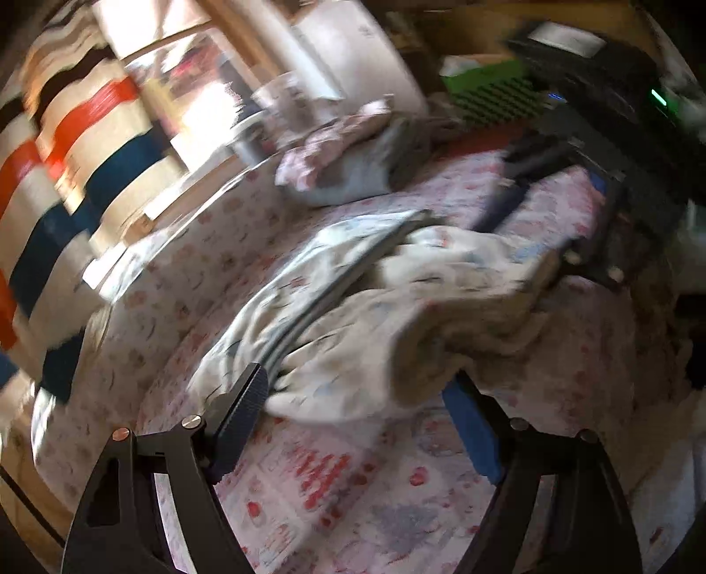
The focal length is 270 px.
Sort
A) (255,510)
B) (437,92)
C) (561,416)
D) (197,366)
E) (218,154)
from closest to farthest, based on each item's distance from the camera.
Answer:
(561,416) → (255,510) → (197,366) → (437,92) → (218,154)

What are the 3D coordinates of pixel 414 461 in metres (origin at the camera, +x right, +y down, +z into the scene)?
(0.031, 0.082, 0.113)

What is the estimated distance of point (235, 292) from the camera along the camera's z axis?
1.396ft

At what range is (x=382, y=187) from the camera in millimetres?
354

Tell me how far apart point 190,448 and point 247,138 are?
23.56 inches

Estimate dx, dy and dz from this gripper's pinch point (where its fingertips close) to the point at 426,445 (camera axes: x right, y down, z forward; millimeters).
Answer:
(37, 40, -14)

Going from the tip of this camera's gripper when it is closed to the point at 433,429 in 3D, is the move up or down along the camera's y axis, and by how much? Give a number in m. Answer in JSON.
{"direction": "down", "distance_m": 0.033}

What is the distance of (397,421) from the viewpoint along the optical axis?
0.131 m

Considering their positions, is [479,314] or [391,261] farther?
[391,261]

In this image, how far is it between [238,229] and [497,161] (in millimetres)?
447

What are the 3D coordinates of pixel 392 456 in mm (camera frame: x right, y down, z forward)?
(21, 82, 119)

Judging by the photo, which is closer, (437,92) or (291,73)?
(291,73)

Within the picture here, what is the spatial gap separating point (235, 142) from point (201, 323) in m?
0.391

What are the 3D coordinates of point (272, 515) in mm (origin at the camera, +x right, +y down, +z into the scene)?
(-46, 128, 114)

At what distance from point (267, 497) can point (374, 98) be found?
772mm

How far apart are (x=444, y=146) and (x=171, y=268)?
535 mm

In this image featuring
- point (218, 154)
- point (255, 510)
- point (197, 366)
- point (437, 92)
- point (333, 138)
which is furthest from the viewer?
point (218, 154)

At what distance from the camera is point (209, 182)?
0.549 metres

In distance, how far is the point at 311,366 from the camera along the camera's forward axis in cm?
15.8

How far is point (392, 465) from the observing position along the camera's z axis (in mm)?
115

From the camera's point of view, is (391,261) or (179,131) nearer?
(391,261)

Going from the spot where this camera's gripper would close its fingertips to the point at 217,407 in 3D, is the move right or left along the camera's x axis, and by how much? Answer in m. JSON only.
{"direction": "left", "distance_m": 0.046}

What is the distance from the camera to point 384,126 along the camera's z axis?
1.379ft

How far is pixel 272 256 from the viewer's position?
44.9 cm

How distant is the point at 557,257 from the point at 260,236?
0.496m

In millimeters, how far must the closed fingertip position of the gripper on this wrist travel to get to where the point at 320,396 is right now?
27

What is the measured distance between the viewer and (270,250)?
483mm
